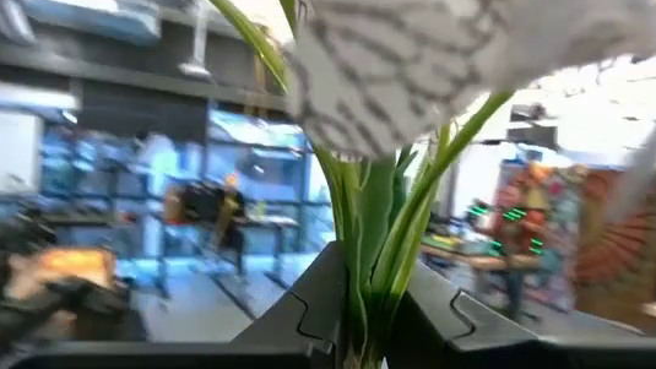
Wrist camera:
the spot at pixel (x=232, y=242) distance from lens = 4.53m
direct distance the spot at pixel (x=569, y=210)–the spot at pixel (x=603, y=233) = 0.38m
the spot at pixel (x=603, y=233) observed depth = 3.92m
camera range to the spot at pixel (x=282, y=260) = 4.78m
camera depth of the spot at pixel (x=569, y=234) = 4.09m
